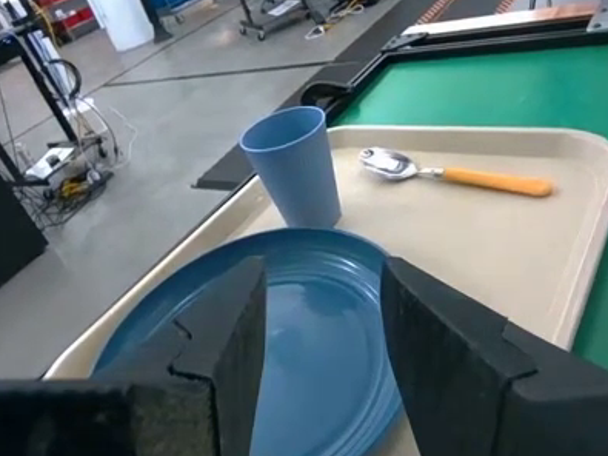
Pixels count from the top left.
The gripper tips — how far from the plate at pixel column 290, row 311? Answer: 30.8 cm
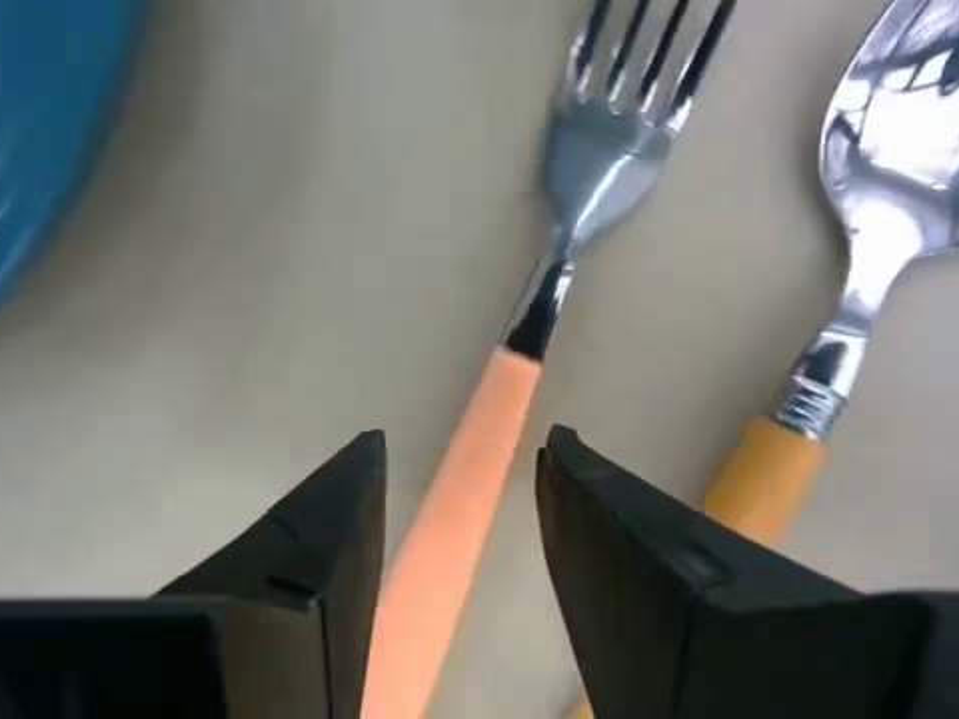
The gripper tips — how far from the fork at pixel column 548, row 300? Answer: 3.9 cm
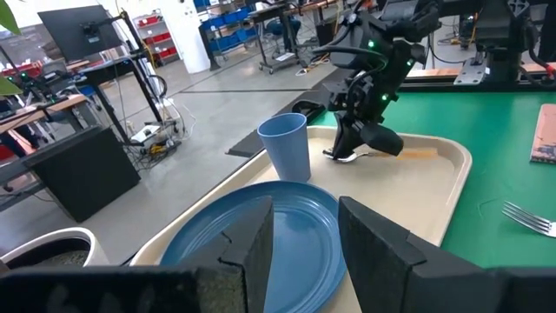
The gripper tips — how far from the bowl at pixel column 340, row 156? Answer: 42.0 cm
